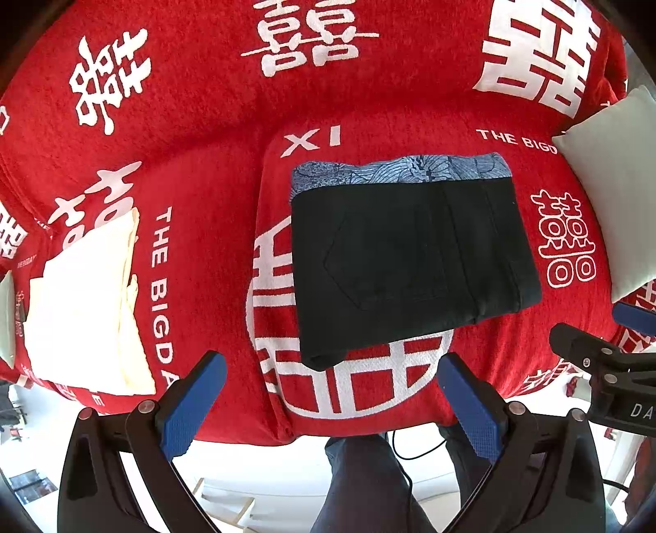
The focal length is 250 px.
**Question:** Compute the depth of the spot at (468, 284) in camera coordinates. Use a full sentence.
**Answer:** Seen from the camera, the spot at (468, 284) lies at a depth of 0.212 m.

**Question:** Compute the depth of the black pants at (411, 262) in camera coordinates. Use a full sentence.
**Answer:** Seen from the camera, the black pants at (411, 262) lies at a depth of 0.219 m.

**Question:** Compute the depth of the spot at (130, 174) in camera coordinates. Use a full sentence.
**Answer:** Seen from the camera, the spot at (130, 174) lies at a depth of 0.345 m.

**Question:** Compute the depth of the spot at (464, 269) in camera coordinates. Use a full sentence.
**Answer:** Seen from the camera, the spot at (464, 269) lies at a depth of 0.215 m.

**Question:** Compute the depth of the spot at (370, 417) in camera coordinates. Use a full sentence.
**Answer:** Seen from the camera, the spot at (370, 417) lies at a depth of 0.274 m.

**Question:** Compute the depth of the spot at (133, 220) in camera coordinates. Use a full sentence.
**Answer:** Seen from the camera, the spot at (133, 220) lies at a depth of 0.320 m.

